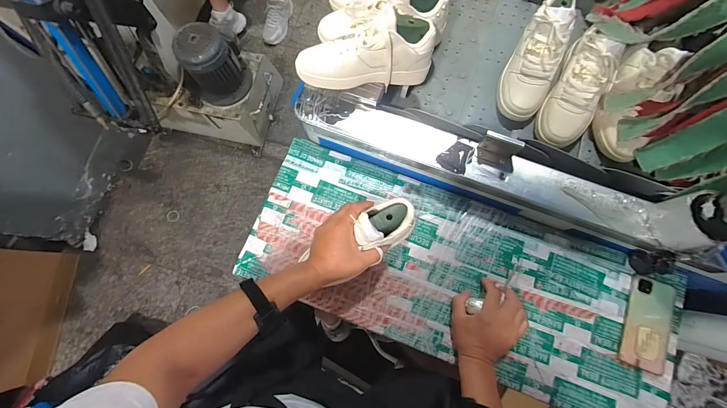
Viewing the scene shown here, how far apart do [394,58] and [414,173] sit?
8.91 inches

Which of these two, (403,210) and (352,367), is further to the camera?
(352,367)

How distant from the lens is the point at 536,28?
1.931 ft

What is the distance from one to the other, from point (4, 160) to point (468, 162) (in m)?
1.460

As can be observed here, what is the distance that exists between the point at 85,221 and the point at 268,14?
1.264 m

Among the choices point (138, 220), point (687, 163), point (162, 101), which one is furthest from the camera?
point (138, 220)

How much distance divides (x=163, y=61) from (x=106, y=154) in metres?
0.580

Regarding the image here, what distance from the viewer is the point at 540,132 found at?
0.622m

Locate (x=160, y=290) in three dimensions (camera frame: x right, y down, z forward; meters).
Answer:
(-0.856, 0.365, 1.286)

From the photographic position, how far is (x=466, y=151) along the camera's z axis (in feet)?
1.885

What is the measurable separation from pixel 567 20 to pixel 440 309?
1.923 ft

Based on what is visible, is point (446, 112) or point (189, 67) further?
point (189, 67)

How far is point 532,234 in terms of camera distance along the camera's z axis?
2.040 feet

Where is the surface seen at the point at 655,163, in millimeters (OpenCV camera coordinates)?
(544, -76, 568)

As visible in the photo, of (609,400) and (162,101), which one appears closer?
(609,400)

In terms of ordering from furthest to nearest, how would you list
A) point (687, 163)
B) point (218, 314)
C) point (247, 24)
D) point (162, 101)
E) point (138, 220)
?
1. point (247, 24)
2. point (138, 220)
3. point (162, 101)
4. point (687, 163)
5. point (218, 314)

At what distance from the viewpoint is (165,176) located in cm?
140.7

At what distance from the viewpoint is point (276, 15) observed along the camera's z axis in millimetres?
1502

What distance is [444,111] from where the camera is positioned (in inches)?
26.42

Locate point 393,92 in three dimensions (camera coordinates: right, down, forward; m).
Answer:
(0.067, -0.253, 0.693)

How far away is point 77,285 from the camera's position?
129.2cm

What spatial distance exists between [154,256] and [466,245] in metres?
1.316

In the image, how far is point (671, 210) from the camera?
51.3 centimetres
